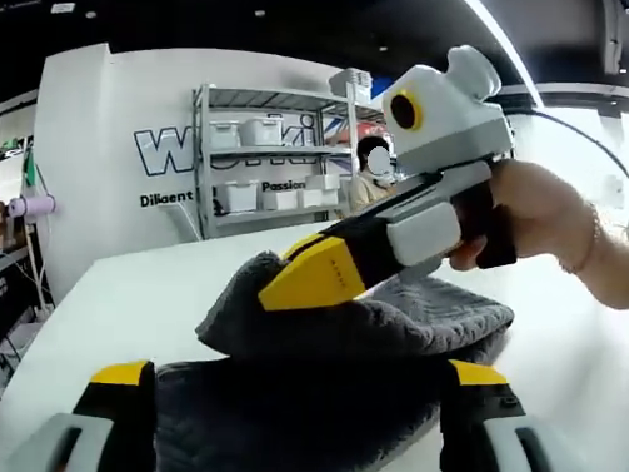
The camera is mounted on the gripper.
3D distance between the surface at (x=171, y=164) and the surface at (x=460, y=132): 2.9 meters
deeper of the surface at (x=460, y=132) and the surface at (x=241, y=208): the surface at (x=241, y=208)
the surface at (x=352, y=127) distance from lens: 2.9 meters
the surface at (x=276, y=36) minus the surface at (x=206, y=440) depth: 2.5 meters
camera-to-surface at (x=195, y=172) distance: 2.6 meters
